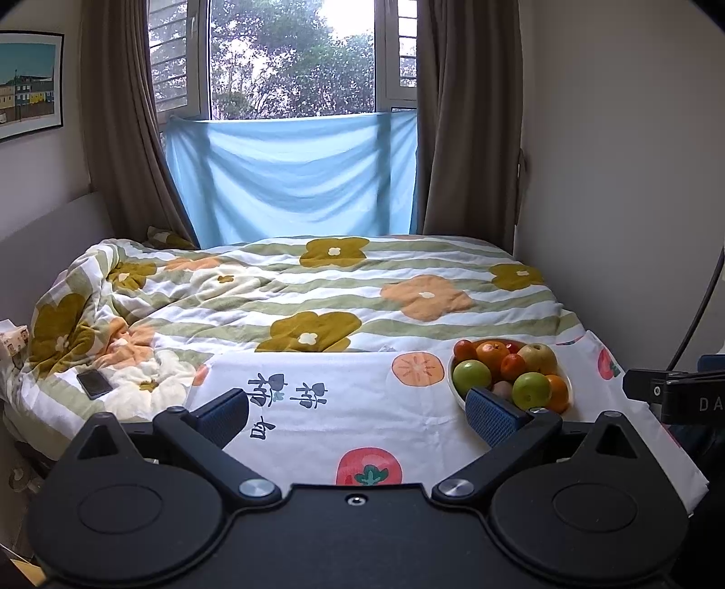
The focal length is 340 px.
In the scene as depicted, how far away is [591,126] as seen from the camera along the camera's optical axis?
2.805 ft

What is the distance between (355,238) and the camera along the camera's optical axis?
1.437m

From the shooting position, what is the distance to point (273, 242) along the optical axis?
142.3 cm

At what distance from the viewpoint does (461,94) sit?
124.5cm

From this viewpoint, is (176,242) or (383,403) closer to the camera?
(383,403)

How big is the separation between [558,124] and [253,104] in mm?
1416

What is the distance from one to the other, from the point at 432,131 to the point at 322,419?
145.0cm

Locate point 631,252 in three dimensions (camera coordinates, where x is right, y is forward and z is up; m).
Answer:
(0.876, 0.801, 0.198)

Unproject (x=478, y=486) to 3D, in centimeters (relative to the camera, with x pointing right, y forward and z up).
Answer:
(2.6, 6.1, -3.6)

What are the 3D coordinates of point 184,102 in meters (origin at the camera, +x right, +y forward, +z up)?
(-0.890, 1.322, 1.090)

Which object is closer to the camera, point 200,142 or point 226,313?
point 226,313

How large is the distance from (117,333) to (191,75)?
1329 millimetres

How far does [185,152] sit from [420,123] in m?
1.199

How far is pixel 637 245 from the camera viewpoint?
772 mm

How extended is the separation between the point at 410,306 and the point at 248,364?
60.3 centimetres

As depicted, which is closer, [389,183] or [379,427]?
[379,427]

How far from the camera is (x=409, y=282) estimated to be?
3.767 ft

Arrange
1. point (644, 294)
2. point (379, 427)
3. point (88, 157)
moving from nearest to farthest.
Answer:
point (379, 427)
point (644, 294)
point (88, 157)

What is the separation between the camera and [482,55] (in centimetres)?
114.0

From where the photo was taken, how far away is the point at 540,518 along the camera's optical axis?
0.156ft

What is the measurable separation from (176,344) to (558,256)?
1454 mm

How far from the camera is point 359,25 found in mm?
1224

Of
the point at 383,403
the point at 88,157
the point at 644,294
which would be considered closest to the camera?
the point at 383,403
